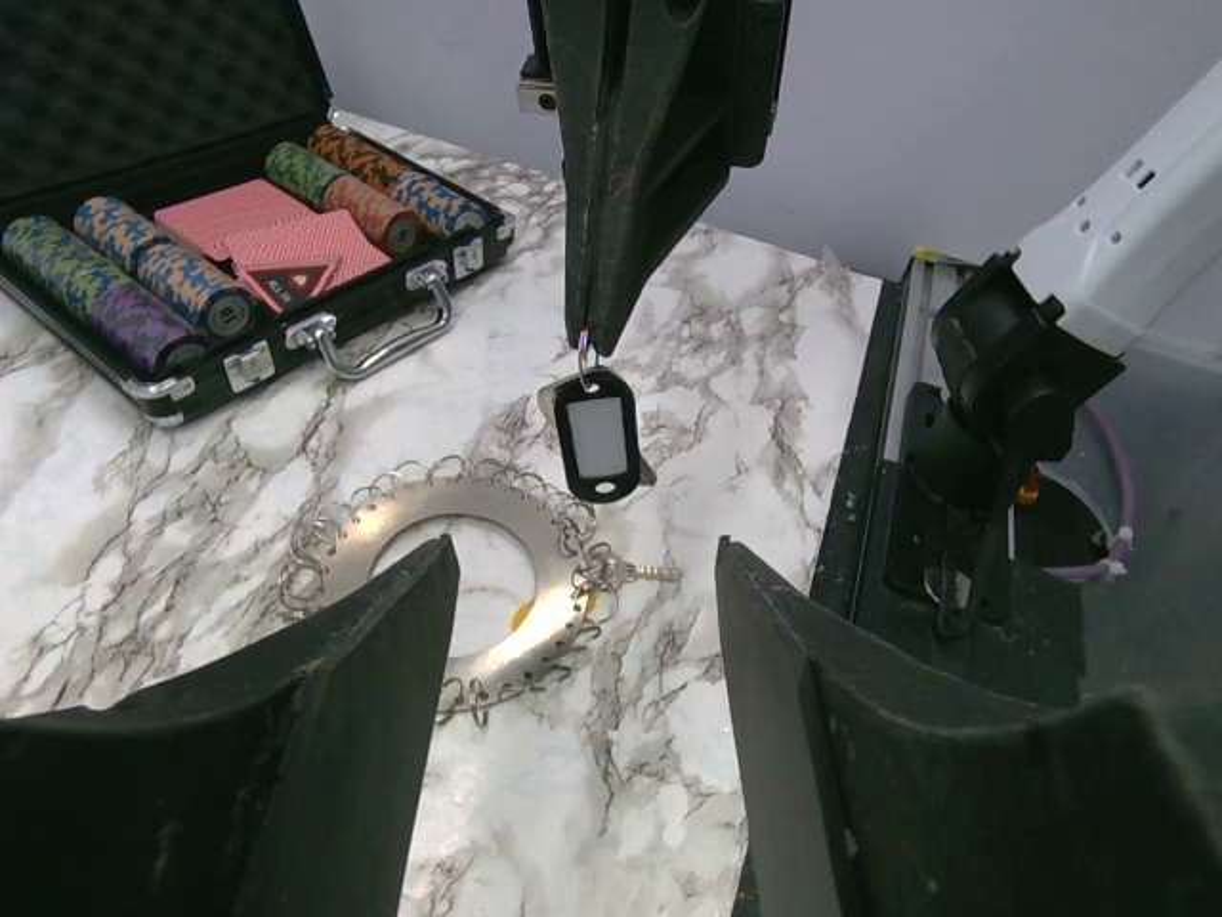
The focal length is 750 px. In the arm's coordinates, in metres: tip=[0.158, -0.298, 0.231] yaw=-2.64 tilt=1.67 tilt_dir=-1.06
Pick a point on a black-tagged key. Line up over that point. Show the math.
Black-tagged key: at (596, 411)
Going straight down, the gripper lands at: (538, 893)
Error right in the picture ≈ 0.001 m
Error up in the picture ≈ 0.051 m
Picture right, in the arm's axes = (cos(yaw), sin(yaw)) = (cos(-2.64), sin(-2.64)) = (-0.877, -0.481)
Picture up, in the arm's axes = (-sin(yaw), cos(yaw)) = (0.481, -0.877)
Move = error right × picture right + error up × picture up = 0.001 × (-0.877, -0.481) + 0.051 × (0.481, -0.877) = (0.024, -0.045) m
Goal = tip + move = (0.158, -0.298) + (0.024, -0.045) = (0.182, -0.343) m
Length of the move = √(0.024² + (-0.045)²) = 0.051 m
Lined up to begin with (within 0.02 m)? 0.051 ≥ 0.02, so no
